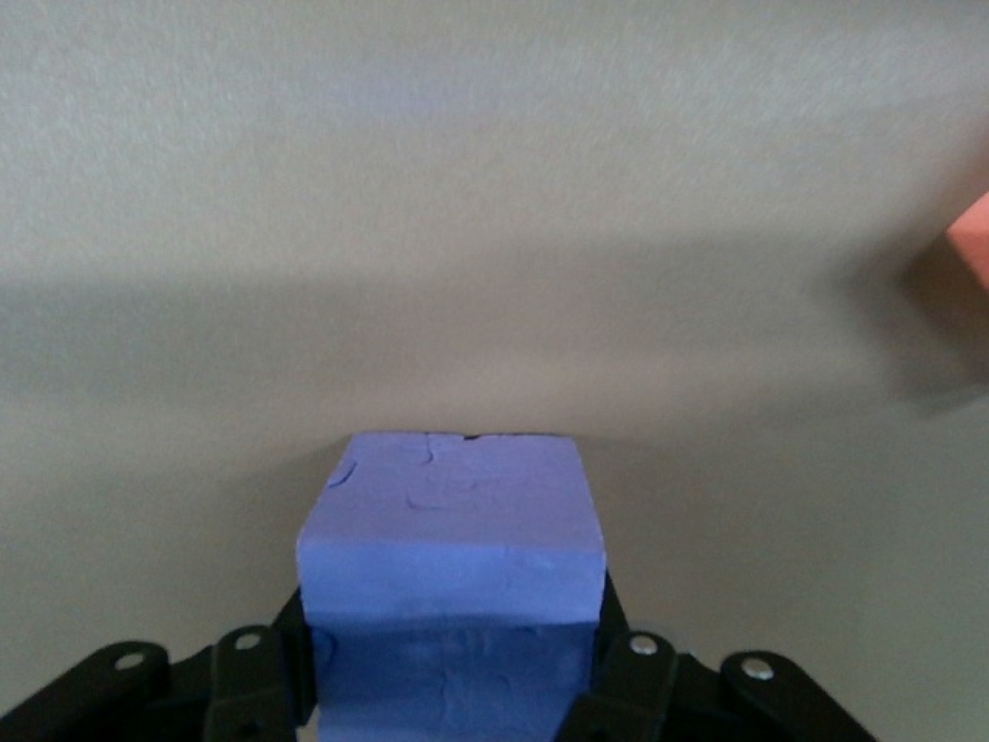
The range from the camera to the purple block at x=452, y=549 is 11.6 cm.
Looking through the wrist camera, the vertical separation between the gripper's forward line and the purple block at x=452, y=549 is 3.3 cm up.
